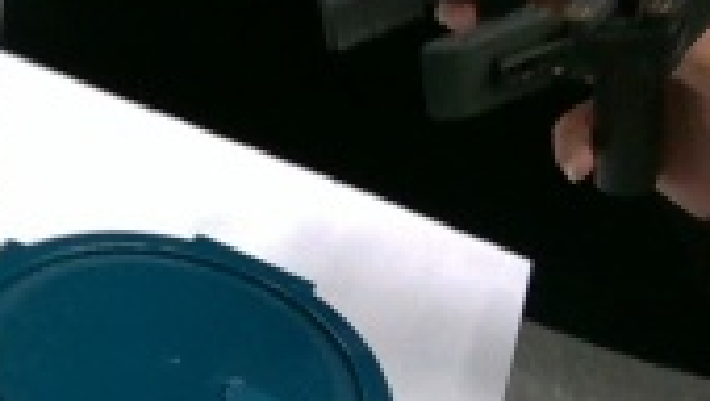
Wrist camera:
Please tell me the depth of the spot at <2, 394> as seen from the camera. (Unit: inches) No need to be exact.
10 in.
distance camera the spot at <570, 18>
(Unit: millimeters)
284 mm.
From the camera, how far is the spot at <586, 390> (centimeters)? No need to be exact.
156 cm.
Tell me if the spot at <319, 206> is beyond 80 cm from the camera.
No.
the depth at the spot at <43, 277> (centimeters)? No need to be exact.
30 cm.
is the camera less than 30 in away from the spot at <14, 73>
Yes.
